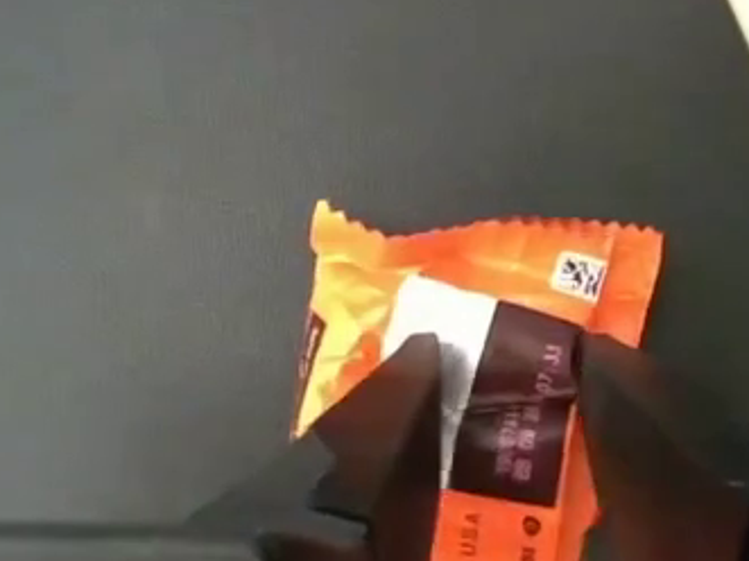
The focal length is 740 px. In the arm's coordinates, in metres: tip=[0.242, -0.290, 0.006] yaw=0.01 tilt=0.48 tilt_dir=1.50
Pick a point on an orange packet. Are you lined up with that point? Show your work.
Orange packet: at (480, 299)
Where the gripper would land: (507, 379)
Offset right in the image: about -0.004 m
Offset up in the image: about 0.011 m
Image right, in the arm's axes = (cos(yaw), sin(yaw)) = (cos(0.01), sin(0.01)) = (1.000, 0.010)
Image up, in the arm's axes = (-sin(yaw), cos(yaw)) = (-0.010, 1.000)
Move = offset right * image right + offset up * image up = -0.004 * (1.000, 0.010) + 0.011 * (-0.010, 1.000) = (-0.004, 0.011) m
New position = tip + move = (0.242, -0.290) + (-0.004, 0.011) = (0.238, -0.279) m
Distance to move = sqrt((-0.004)^2 + 0.011^2) = 0.012 m
Lined up (within 0.02 m)? 0.012 < 0.02, so yes
